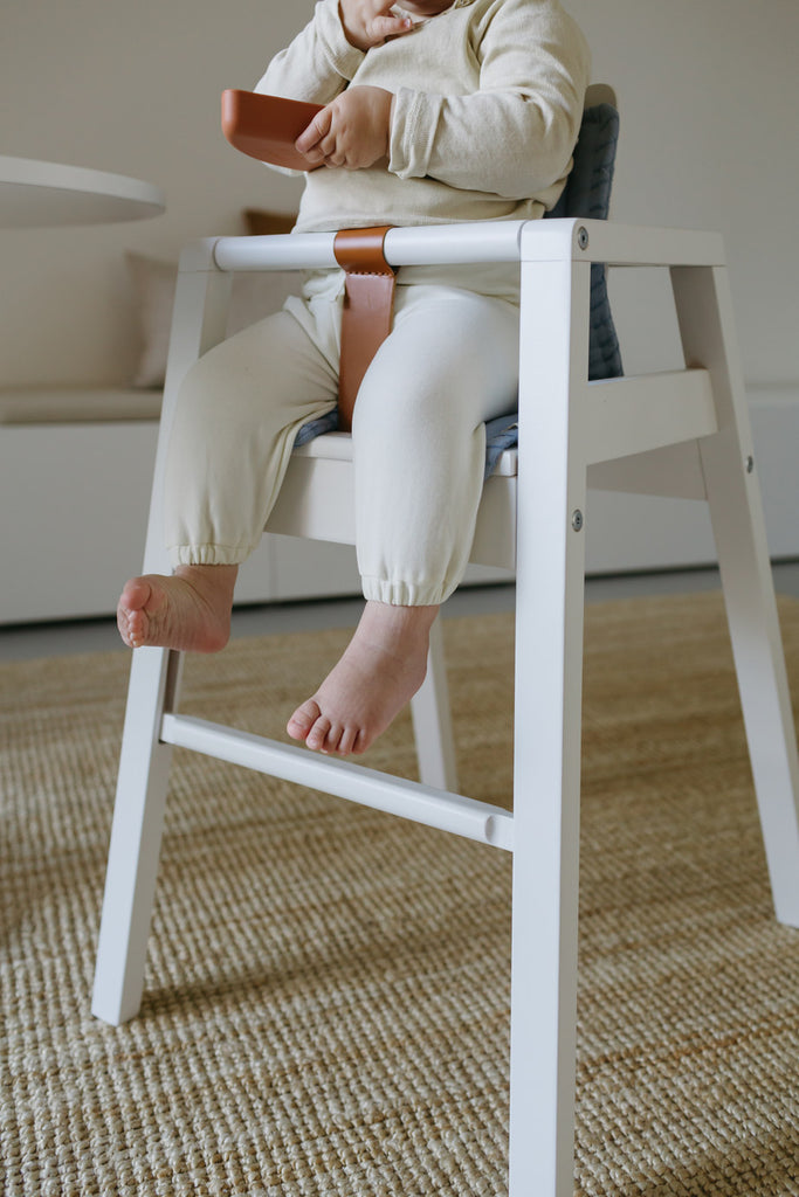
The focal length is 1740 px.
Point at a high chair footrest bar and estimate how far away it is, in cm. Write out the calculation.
Position in the image: (343, 780)
Opposite edges: (163, 725), (510, 832)
Apparent size = √((510 - 163)² + (832 - 725)²) = 363 px
Actual size ≈ 28.9 cm
Distance from the camera = focal length × actual size / apparent size = 1740 × 28.9 / 363 = 138.5 cm
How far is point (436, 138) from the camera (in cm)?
139.1
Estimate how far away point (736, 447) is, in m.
1.60
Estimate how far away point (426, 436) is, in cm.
130.2
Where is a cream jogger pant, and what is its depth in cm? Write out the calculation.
Position in the image: (388, 433)
Opposite edges: (167, 485), (515, 382)
Apparent size = √((515 - 167)² + (485 - 382)²) = 363 px
Actual size ≈ 29.4 cm
Distance from the camera = focal length × actual size / apparent size = 1740 × 29.4 / 363 = 140.9 cm
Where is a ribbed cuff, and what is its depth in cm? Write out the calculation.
Position in the image: (405, 593)
Opposite edges: (363, 589), (449, 595)
Apparent size = √((449 - 363)² + (595 - 589)²) = 86 px
Actual size ≈ 6.6 cm
Distance from the camera = focal length × actual size / apparent size = 1740 × 6.6 / 86 = 133.5 cm
